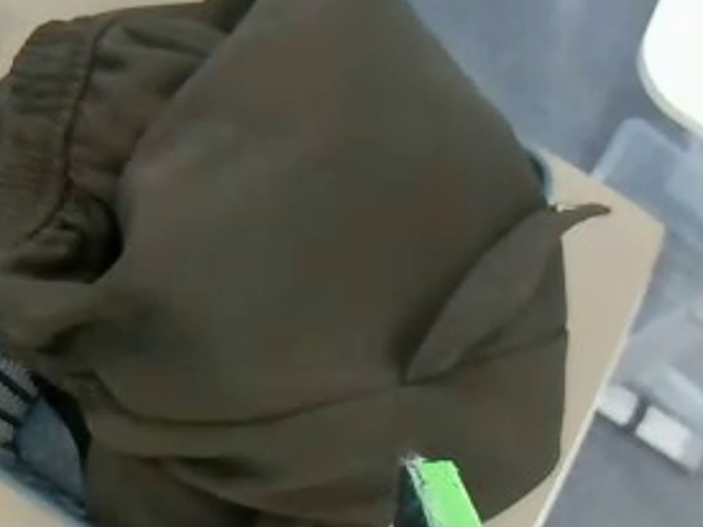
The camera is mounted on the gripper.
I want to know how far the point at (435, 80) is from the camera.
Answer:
Approximately 41.5 centimeters.
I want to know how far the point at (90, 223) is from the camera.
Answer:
Approximately 40.3 centimeters.
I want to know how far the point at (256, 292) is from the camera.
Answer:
Approximately 35.5 centimeters.
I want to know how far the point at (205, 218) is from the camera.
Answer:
Approximately 35.0 centimeters.
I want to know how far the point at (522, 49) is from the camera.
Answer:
Approximately 176.0 centimeters.
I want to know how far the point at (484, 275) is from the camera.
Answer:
Approximately 39.9 centimeters.
